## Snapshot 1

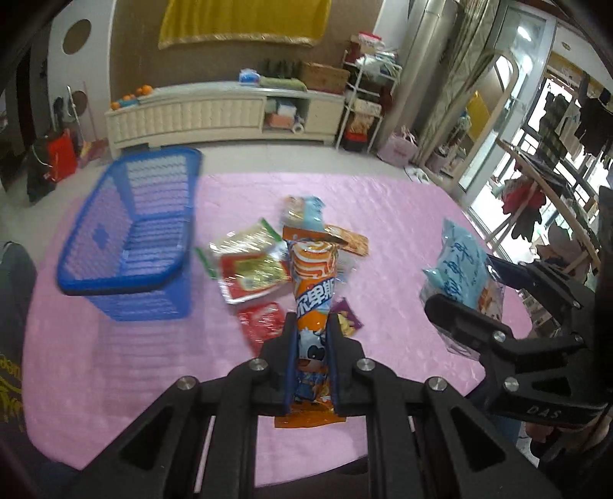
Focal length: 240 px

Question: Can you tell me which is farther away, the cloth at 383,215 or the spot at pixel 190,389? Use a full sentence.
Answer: Out of the cloth at 383,215 and the spot at pixel 190,389, the one further from the camera is the cloth at 383,215.

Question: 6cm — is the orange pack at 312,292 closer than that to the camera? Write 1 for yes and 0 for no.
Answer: 0

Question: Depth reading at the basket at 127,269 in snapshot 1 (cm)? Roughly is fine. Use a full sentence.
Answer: From the lens, the basket at 127,269 in snapshot 1 is about 29cm away.

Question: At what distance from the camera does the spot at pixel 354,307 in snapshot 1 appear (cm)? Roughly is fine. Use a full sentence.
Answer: Relative to the camera, the spot at pixel 354,307 in snapshot 1 sits at a depth of 35cm.

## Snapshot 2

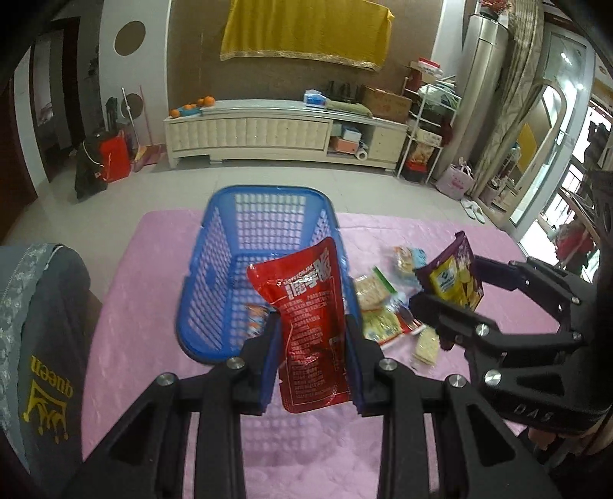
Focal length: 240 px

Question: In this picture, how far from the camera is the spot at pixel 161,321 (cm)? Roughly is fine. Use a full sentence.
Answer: Judging by eye, the spot at pixel 161,321 is 30cm from the camera.

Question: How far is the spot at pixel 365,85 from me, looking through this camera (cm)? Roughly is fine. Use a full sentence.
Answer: The spot at pixel 365,85 sits 141cm from the camera.

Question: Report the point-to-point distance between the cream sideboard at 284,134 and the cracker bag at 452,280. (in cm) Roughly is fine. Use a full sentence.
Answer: The segment joining the cream sideboard at 284,134 and the cracker bag at 452,280 has a length of 152cm.

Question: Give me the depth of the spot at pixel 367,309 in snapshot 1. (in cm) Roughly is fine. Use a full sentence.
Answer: The spot at pixel 367,309 in snapshot 1 has a depth from the camera of 35cm.

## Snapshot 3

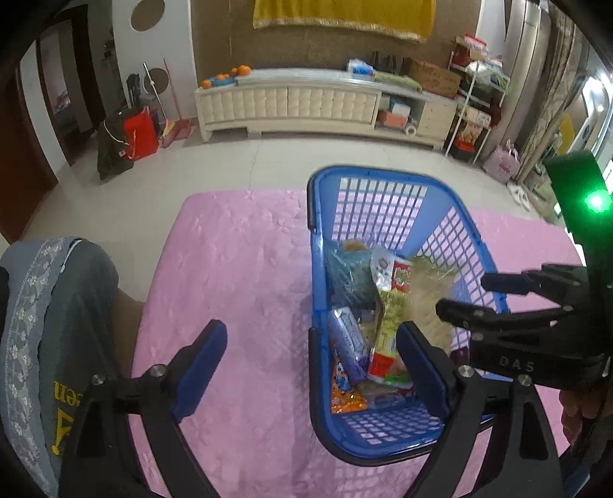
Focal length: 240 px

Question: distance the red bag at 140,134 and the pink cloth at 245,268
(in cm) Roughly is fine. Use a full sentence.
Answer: As the crow flies, the red bag at 140,134 to the pink cloth at 245,268 is 155cm.

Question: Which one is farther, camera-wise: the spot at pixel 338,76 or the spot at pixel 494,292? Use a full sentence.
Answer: Between the spot at pixel 338,76 and the spot at pixel 494,292, the object deeper in the scene is the spot at pixel 338,76.

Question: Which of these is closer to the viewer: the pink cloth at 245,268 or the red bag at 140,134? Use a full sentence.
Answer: In this photo, of the pink cloth at 245,268 and the red bag at 140,134, the one closer to the camera is the pink cloth.

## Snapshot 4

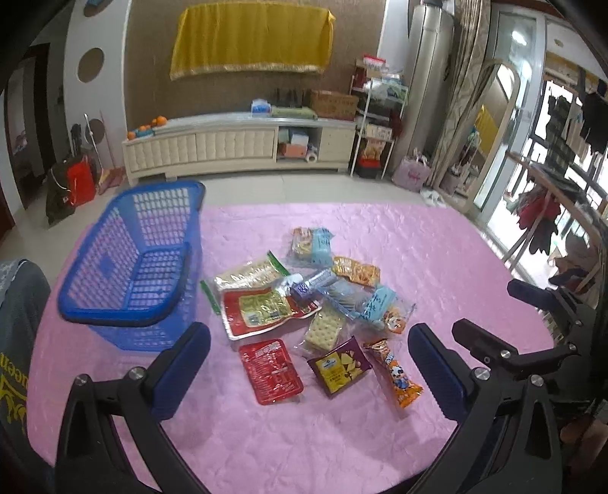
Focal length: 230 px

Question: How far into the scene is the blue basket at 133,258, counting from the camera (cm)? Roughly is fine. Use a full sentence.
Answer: From where the picture was taken, the blue basket at 133,258 is about 34cm away.

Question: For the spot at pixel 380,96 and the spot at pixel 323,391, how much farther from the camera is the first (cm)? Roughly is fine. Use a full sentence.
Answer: The front-to-back separation from the spot at pixel 323,391 back to the spot at pixel 380,96 is 106cm.

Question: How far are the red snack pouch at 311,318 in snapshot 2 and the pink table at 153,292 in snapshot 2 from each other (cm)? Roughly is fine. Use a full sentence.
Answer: The direct distance between the red snack pouch at 311,318 in snapshot 2 and the pink table at 153,292 in snapshot 2 works out to 34cm.

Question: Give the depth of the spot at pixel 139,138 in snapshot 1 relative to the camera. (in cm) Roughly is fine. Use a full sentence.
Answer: Looking through the camera, the spot at pixel 139,138 in snapshot 1 is about 110cm away.

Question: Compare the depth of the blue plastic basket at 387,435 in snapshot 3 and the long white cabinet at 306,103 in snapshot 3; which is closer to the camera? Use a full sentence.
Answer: For the blue plastic basket at 387,435 in snapshot 3 versus the long white cabinet at 306,103 in snapshot 3, closer to the camera is the blue plastic basket.

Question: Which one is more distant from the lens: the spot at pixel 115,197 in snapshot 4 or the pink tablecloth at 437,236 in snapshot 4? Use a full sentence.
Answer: Ranking the spot at pixel 115,197 in snapshot 4 and the pink tablecloth at 437,236 in snapshot 4 by depth, the farther comes out as the pink tablecloth at 437,236 in snapshot 4.

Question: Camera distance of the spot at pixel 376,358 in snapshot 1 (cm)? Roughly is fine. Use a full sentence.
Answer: Seen from the camera, the spot at pixel 376,358 in snapshot 1 lies at a depth of 30cm.

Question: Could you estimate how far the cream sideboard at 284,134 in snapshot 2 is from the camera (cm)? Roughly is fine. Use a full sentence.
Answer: The z-distance from the camera to the cream sideboard at 284,134 in snapshot 2 is 138cm.

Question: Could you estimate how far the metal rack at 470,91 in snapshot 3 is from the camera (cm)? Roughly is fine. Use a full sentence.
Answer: The image puts the metal rack at 470,91 in snapshot 3 at a depth of 96cm.

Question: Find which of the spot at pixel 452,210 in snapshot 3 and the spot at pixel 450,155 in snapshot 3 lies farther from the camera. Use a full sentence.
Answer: Of the spot at pixel 452,210 in snapshot 3 and the spot at pixel 450,155 in snapshot 3, the one farther from the camera is the spot at pixel 450,155 in snapshot 3.

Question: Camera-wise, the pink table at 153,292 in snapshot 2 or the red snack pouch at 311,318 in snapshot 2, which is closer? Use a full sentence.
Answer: Between the pink table at 153,292 in snapshot 2 and the red snack pouch at 311,318 in snapshot 2, the one closer to the camera is the red snack pouch.

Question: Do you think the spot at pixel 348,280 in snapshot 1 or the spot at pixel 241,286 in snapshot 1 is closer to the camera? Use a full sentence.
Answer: Of the spot at pixel 348,280 in snapshot 1 and the spot at pixel 241,286 in snapshot 1, the one in front from the camera's view is the spot at pixel 241,286 in snapshot 1.

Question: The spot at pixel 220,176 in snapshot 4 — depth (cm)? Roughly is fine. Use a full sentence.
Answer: The z-distance from the camera to the spot at pixel 220,176 in snapshot 4 is 149cm.

